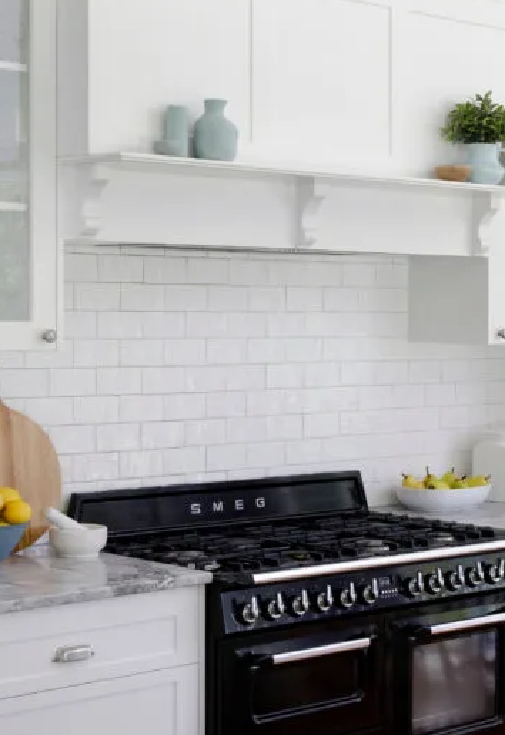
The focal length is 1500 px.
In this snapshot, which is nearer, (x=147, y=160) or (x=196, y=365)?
(x=147, y=160)

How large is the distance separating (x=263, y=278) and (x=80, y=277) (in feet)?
2.31

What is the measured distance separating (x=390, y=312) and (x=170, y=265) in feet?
3.18

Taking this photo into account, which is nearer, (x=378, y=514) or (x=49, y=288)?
(x=49, y=288)

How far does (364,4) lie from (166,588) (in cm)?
185

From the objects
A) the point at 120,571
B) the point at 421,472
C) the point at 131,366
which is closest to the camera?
the point at 120,571

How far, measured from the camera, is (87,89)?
3.80m

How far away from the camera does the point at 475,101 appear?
185 inches

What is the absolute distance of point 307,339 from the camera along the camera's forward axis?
4853 millimetres

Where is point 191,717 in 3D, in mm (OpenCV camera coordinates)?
(-149, 863, 3709)

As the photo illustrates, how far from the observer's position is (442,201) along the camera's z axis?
15.5ft

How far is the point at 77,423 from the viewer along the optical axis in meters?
4.24

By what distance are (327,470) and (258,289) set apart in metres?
0.66

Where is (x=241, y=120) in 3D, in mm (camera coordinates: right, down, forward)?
(-29, -681, 4118)

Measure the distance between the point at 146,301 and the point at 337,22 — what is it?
38.8 inches

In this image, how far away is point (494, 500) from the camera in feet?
17.1

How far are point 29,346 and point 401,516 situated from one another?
152 cm

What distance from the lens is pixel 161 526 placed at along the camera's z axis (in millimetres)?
4382

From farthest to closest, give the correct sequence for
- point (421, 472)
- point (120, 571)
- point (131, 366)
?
point (421, 472)
point (131, 366)
point (120, 571)

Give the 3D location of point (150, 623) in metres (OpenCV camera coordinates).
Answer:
(-0.25, 0.62, 3.63)

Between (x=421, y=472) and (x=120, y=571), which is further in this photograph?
(x=421, y=472)

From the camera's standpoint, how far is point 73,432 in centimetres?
424

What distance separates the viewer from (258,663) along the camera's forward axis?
3.75 meters
